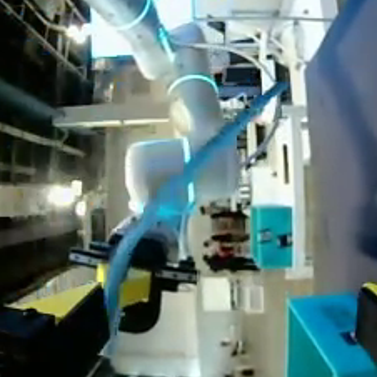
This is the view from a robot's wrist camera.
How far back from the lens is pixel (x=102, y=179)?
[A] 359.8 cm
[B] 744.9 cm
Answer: B
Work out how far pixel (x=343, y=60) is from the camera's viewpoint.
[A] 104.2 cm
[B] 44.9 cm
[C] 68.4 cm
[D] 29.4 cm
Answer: C
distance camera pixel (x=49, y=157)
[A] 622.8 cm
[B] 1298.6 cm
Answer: A
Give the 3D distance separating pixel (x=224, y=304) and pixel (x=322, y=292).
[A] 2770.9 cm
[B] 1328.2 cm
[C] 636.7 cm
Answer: C
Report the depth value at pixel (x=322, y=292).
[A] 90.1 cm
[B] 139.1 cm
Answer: A
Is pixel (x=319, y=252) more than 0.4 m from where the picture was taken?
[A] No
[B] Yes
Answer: B
